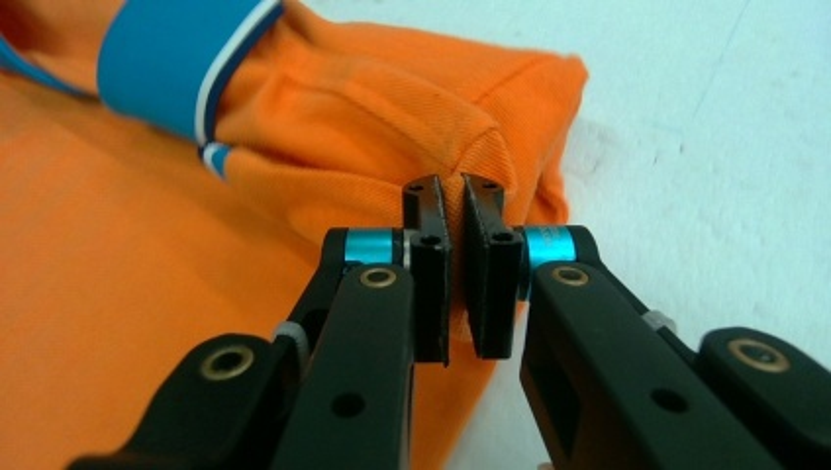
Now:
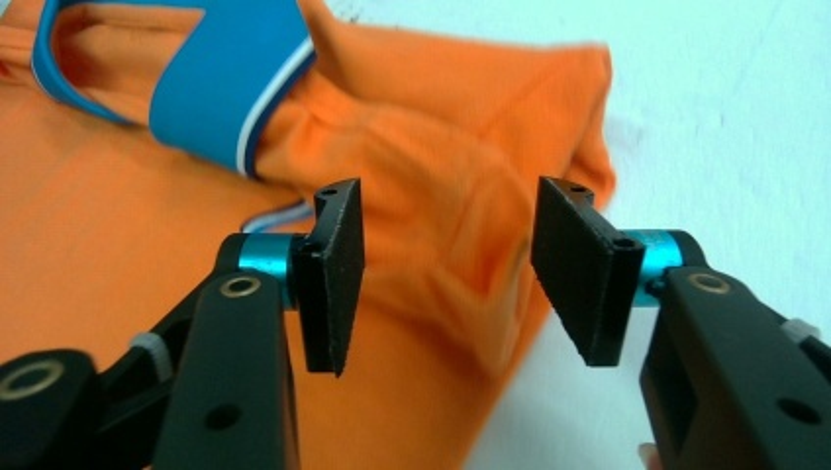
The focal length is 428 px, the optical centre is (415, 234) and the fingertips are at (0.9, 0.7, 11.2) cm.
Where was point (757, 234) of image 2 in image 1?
[716, 275]
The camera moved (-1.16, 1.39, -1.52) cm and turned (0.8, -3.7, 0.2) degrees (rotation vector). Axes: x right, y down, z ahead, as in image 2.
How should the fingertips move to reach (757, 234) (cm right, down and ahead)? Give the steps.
Same point in image 1: (716, 275)
Lens distortion: small
With the camera's turn undone = (716, 275) rotated by (-0.8, 3.7, -0.2) degrees = (760, 282)
Shift in y = 282 - 234 = 48 px
Pixels from centre = 282 - 234 = 48 px
Depth = (focal length * move down - pixels from centre * move ahead) / shift = (428 * 1.39 - 48 * (-1.52)) / 48 = (594.92 - (-72.96)) / 48 = 667.88 / 48 = 13.9 cm
Right of the camera: about 11.3 cm
Down from the camera: about 0.0 cm
From the fingertips = (right, down, depth) - fingertips = (11.3, 0.0, 13.9) - (0.9, 0.7, 11.2) = (10.4, -0.7, 2.7) cm
Would closing now pinch that exact spot? no
